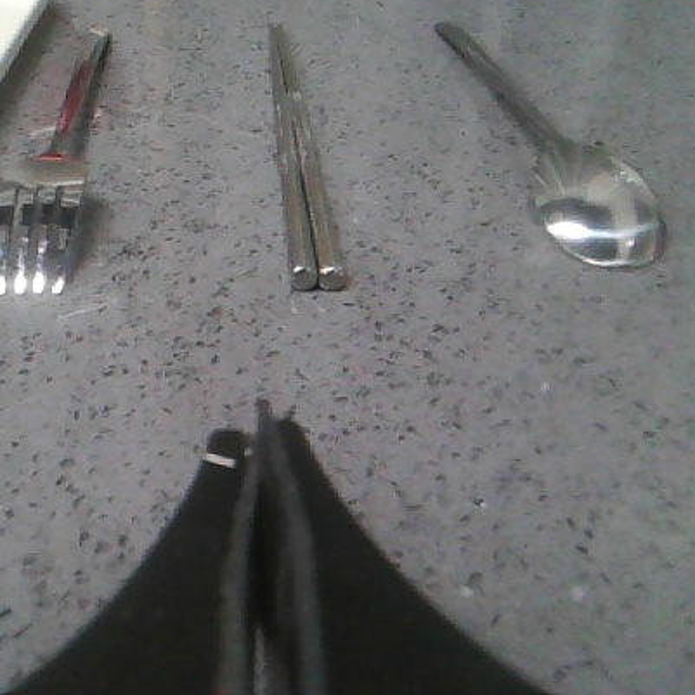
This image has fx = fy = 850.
> Tell me whether the jaws would still fall short of the spoon handle once pushed 7.6 cm along their axis.
yes
> Tell me which way, left or right, the TCP should go for the spoon handle. Reply in plain English.
With respect to the fingers, the spoon handle is located on the right.
